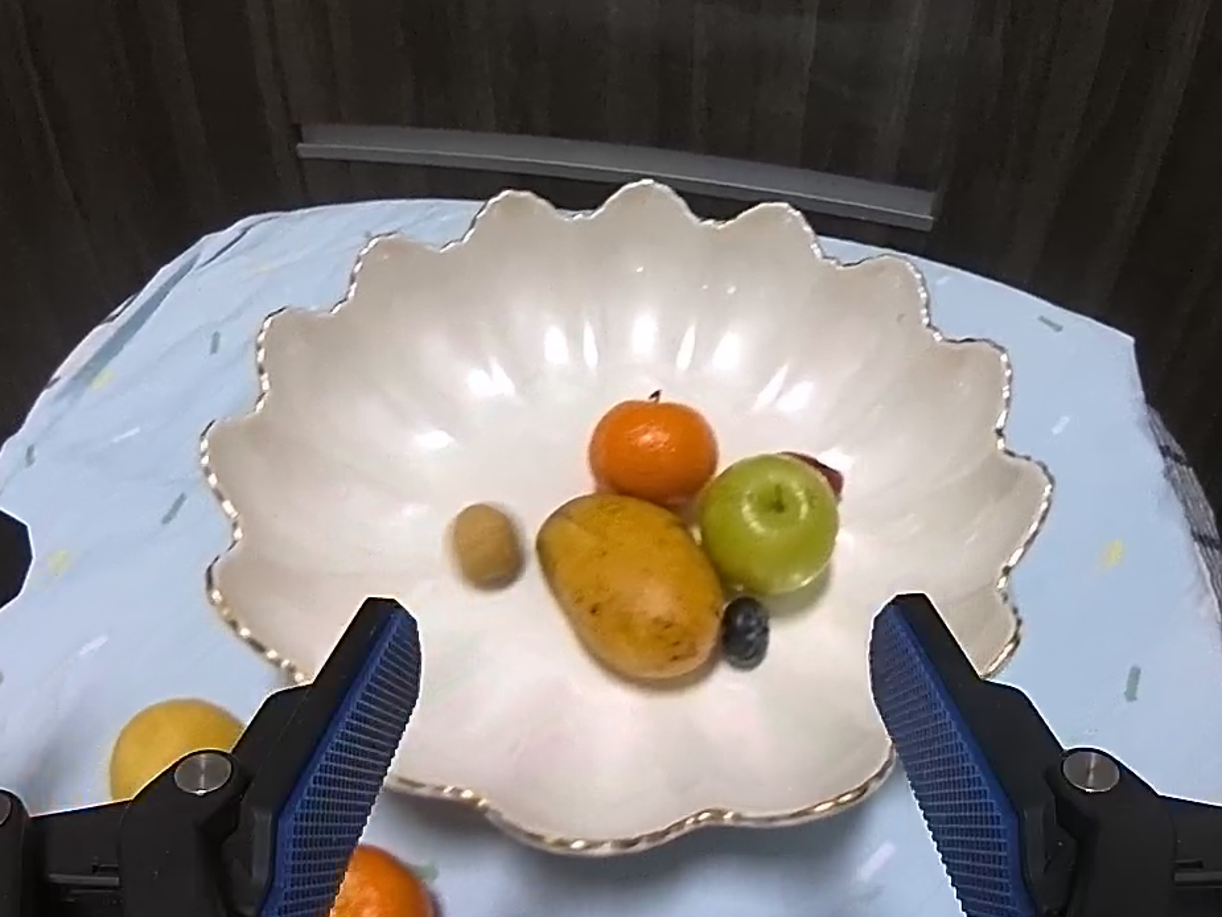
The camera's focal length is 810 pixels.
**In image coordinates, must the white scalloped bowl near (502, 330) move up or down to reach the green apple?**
down

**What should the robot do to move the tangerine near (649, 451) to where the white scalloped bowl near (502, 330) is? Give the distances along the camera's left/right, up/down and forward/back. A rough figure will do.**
6 cm to the left / 5 cm up / 7 cm forward

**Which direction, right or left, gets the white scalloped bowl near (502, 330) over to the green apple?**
right

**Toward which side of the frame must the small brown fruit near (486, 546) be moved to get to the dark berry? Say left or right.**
right

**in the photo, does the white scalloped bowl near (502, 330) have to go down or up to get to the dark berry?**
down

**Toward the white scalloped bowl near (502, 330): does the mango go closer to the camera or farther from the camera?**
farther

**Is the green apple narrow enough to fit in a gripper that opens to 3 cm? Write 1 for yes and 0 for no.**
0

